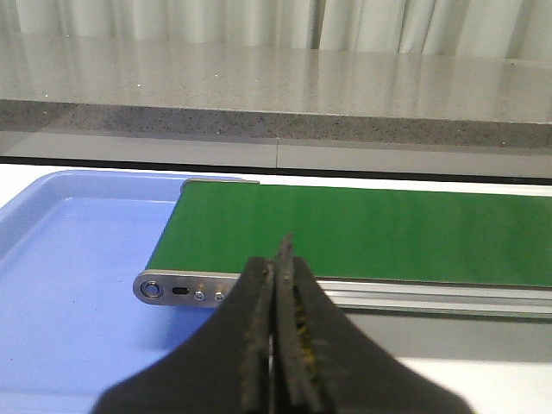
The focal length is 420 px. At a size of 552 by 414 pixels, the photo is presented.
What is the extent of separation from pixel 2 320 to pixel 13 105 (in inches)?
13.67

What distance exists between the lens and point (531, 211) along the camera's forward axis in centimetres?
40.7

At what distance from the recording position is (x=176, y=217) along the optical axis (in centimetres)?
36.8

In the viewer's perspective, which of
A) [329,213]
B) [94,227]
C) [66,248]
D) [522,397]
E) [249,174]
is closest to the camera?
[522,397]

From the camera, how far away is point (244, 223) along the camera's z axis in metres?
0.366

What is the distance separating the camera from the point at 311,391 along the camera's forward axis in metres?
0.066

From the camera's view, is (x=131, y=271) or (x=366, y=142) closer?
(x=131, y=271)

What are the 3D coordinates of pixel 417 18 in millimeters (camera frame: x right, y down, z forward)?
(362, -434, 1094)

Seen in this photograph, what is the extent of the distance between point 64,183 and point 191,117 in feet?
0.590

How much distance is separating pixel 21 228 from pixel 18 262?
5.1cm

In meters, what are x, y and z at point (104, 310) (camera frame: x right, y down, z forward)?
(-0.143, 0.102, 0.354)

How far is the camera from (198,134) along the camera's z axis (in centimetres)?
59.5

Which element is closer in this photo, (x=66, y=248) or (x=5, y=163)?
(x=66, y=248)

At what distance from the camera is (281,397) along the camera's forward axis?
0.076 metres

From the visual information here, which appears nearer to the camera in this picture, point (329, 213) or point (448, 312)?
point (448, 312)

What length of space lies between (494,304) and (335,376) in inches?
11.62

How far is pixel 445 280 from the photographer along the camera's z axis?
30.6 cm

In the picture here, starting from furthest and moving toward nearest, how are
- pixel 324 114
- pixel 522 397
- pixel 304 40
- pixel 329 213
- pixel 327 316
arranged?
1. pixel 304 40
2. pixel 324 114
3. pixel 329 213
4. pixel 522 397
5. pixel 327 316

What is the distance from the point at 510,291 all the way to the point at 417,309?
66 millimetres

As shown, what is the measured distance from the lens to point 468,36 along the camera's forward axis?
1.129 m

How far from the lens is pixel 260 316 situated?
0.086 m

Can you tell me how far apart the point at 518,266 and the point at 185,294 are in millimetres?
252

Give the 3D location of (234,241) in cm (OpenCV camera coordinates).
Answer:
(-3.4, 4.3, 34.0)
